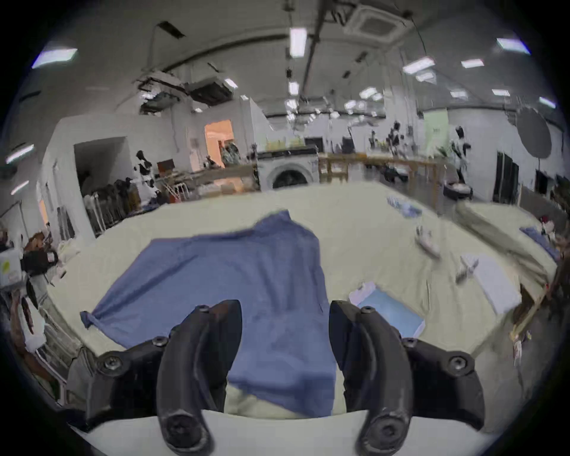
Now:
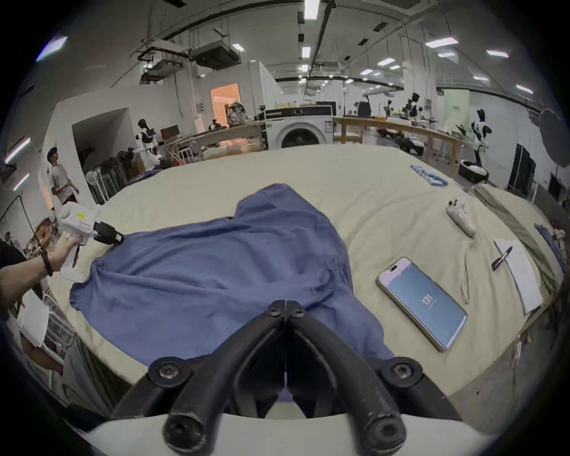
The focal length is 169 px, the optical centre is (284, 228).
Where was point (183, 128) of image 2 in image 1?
[178, 163]
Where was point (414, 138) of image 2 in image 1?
[398, 167]
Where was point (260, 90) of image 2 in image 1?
[251, 127]
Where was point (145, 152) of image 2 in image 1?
[142, 184]
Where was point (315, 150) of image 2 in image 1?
[303, 190]
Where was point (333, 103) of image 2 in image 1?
[320, 140]
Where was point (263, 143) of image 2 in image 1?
[255, 183]
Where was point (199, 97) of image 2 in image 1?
[194, 132]
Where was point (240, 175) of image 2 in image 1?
[237, 217]
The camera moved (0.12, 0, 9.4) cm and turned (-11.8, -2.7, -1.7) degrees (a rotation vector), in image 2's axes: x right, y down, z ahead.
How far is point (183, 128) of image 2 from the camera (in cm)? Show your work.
Same point in image 1: (178, 163)
Lens distortion: too large to triangulate
Depth by eye ≈ 472.8 cm
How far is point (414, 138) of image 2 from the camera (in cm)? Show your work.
Same point in image 1: (398, 167)
Lens distortion: too large to triangulate
Depth by eye ≈ 301.2 cm
